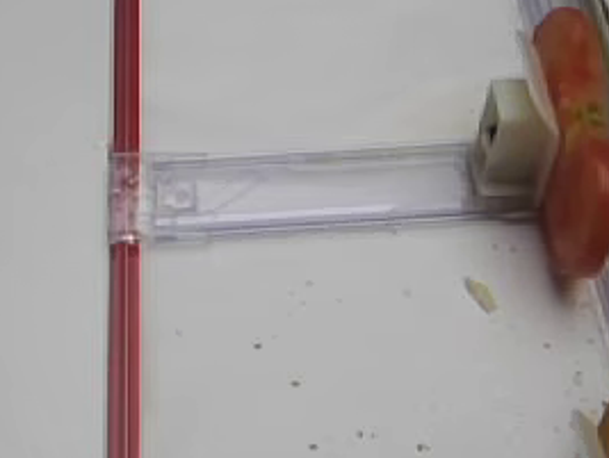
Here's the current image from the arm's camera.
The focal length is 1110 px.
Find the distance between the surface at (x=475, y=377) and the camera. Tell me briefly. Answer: In camera coordinates, the surface at (x=475, y=377) has a depth of 369 mm.
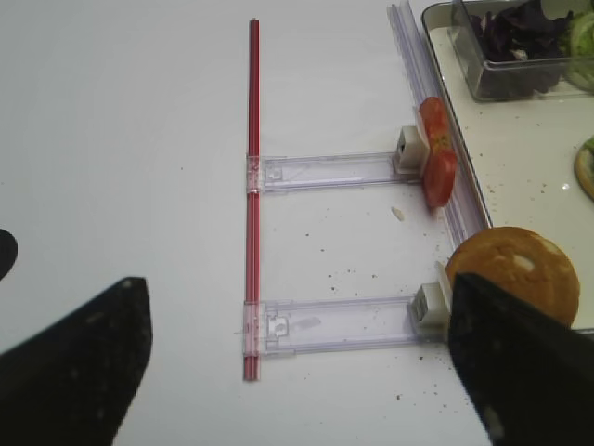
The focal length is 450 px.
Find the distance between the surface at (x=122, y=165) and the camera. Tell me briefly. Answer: In camera coordinates, the surface at (x=122, y=165) has a depth of 421 mm.
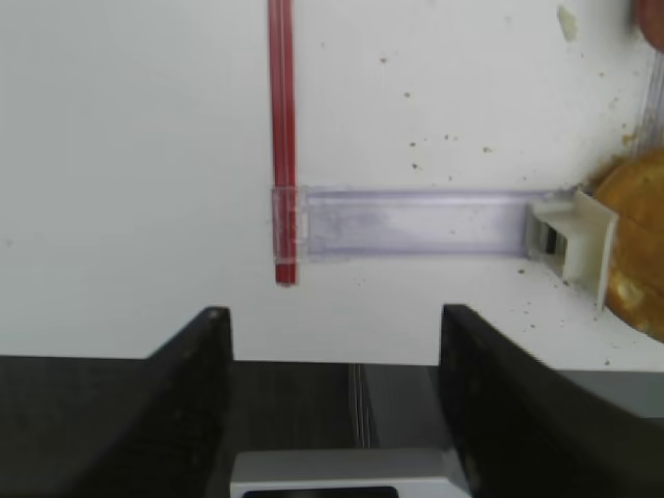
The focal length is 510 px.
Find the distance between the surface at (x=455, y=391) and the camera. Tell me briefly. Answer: In camera coordinates, the surface at (x=455, y=391) has a depth of 96 mm.
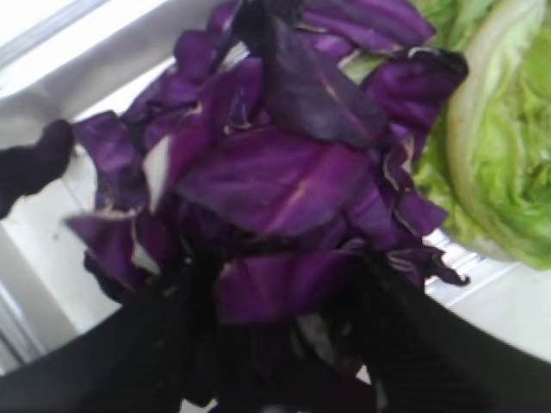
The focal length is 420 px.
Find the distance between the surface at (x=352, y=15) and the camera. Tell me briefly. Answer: In camera coordinates, the surface at (x=352, y=15) has a depth of 120 mm.
